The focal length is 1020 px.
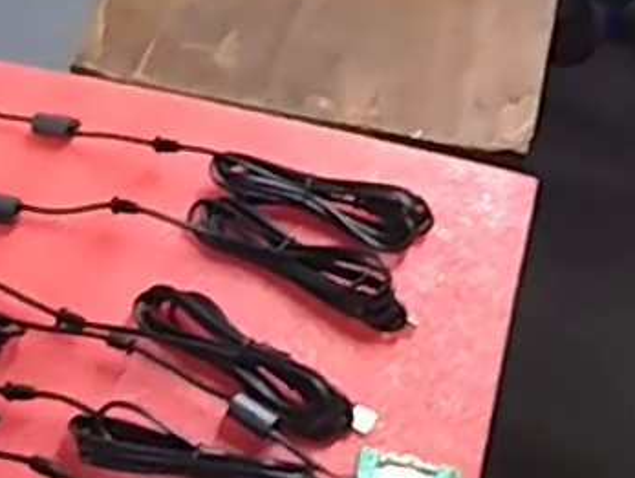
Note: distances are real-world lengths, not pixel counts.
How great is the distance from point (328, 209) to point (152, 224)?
120 millimetres

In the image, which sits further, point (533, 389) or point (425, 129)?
point (533, 389)

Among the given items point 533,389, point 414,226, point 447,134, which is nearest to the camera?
point 414,226

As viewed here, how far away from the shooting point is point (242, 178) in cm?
70.3

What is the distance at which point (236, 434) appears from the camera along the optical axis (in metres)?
0.616

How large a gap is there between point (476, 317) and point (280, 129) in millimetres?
202

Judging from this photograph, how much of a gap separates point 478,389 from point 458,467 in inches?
2.10

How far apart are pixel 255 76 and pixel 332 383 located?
13.93 inches

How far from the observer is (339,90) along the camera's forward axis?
0.888m

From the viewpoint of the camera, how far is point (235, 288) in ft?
2.204

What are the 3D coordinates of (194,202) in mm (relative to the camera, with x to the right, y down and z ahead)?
(-84, -25, 695)

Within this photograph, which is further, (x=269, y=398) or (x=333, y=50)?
(x=333, y=50)

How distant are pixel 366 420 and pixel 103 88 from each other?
326 millimetres

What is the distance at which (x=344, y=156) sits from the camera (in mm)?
735

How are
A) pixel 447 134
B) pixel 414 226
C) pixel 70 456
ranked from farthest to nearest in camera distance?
pixel 447 134, pixel 414 226, pixel 70 456

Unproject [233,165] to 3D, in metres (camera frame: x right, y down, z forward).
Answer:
(-0.059, -0.051, 0.709)

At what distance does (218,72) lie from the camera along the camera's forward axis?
2.949ft

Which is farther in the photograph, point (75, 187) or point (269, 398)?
point (75, 187)

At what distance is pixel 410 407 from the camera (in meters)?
0.633

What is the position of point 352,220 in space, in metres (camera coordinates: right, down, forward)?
(0.023, -0.012, 0.694)

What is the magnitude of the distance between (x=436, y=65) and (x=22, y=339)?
0.454m

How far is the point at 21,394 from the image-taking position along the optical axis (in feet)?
1.979

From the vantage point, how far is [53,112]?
0.742 metres
